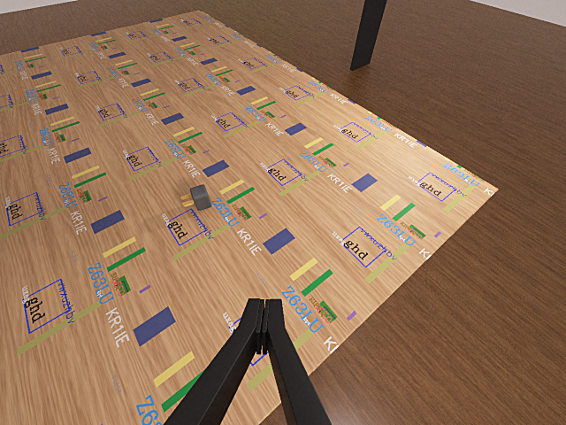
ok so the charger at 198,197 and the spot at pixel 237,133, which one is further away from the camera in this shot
the spot at pixel 237,133
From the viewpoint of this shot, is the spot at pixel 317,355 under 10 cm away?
no
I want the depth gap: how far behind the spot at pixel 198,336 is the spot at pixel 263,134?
approximately 21.5 cm
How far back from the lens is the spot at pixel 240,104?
approximately 56.3 cm
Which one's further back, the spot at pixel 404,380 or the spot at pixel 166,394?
the spot at pixel 404,380
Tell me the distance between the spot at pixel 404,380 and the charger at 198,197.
approximately 96.8 cm
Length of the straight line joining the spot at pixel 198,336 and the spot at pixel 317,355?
approximately 13.9 cm
